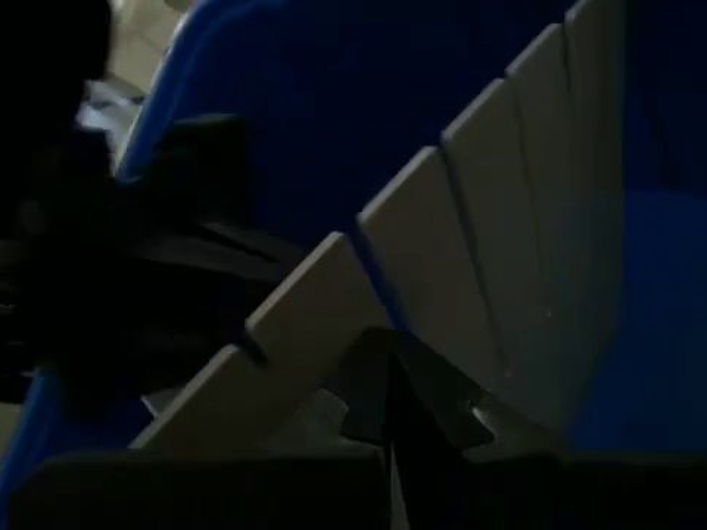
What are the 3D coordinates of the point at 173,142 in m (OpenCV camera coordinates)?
(-0.070, -0.047, 0.181)

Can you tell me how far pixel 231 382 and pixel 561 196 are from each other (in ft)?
0.410

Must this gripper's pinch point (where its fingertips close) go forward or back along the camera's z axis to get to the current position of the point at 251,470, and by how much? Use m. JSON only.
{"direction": "back", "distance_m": 0.075}

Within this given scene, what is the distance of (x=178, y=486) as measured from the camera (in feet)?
0.113

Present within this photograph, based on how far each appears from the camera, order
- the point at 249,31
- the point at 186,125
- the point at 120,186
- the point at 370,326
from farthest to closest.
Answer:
the point at 249,31
the point at 186,125
the point at 120,186
the point at 370,326

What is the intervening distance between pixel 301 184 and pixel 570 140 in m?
0.219

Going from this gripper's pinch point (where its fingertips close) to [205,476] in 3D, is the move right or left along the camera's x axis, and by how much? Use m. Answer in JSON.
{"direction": "left", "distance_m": 0.019}

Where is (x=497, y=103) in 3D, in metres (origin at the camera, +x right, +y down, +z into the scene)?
(0.035, -0.040, 0.118)

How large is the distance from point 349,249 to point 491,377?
8.8 centimetres

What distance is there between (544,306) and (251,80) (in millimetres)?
204

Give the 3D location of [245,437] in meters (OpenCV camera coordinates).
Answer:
(-0.022, 0.035, 0.094)

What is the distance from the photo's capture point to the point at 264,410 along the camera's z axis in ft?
0.314

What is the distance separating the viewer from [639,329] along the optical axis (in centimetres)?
26.1

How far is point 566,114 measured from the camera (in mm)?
146

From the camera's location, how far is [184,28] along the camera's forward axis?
0.262m

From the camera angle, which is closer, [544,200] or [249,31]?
[544,200]

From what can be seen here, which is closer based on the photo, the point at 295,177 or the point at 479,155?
the point at 479,155

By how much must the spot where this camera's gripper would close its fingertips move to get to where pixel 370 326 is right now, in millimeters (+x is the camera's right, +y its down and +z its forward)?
(-4, -5, 1)

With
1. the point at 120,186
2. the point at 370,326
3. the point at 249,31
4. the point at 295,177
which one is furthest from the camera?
the point at 295,177

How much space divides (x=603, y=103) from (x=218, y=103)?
20.9cm

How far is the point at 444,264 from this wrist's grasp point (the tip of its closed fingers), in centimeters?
2.8

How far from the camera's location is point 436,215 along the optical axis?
0.378ft

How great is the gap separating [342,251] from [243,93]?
21.8 centimetres

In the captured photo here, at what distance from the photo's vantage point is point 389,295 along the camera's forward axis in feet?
0.366

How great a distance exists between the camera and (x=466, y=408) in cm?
6.8

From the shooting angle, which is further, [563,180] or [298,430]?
[563,180]

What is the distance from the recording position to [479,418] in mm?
65
